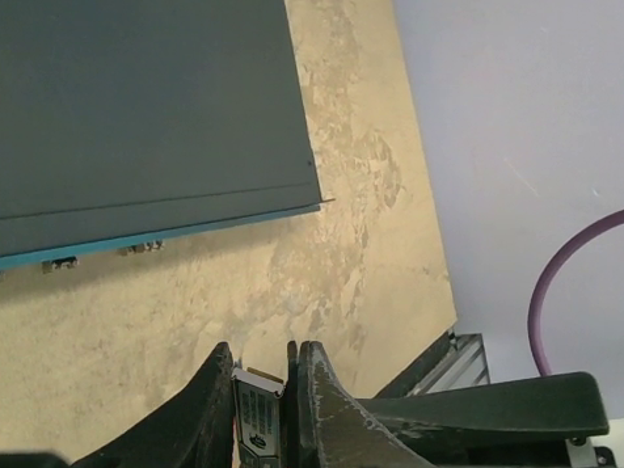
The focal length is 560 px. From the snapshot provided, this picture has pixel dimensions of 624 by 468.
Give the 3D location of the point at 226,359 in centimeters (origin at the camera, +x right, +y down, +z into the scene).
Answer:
(-1.9, 2.8, 12.2)

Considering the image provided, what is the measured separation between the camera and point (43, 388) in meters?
0.279

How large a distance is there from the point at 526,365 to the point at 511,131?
0.284 meters

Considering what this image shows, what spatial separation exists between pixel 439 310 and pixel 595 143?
24.6 cm

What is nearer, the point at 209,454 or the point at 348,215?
the point at 209,454

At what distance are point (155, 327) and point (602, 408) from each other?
0.246 meters

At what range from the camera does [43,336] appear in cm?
28.3

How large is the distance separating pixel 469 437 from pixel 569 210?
50.5 centimetres

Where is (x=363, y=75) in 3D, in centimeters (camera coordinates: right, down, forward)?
(5.3, -16.3, 58.7)

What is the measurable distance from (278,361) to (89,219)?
20.6 centimetres

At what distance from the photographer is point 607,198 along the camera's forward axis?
600mm

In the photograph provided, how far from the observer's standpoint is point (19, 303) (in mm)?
276

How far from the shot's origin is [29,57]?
0.253 meters

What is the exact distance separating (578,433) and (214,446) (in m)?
0.152

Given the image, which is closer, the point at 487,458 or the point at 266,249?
the point at 487,458

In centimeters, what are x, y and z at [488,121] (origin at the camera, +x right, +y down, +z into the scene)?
(20.2, -12.9, 65.4)

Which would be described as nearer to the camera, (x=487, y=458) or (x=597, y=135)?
(x=487, y=458)

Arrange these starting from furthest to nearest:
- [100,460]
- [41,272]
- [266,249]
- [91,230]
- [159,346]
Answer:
[266,249], [159,346], [41,272], [91,230], [100,460]

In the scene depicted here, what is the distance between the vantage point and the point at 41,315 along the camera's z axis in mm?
284

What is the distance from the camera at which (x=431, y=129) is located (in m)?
0.693

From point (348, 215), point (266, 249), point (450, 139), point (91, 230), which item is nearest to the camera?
point (91, 230)

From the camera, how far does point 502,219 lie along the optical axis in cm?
66.9

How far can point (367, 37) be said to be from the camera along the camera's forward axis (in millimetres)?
604
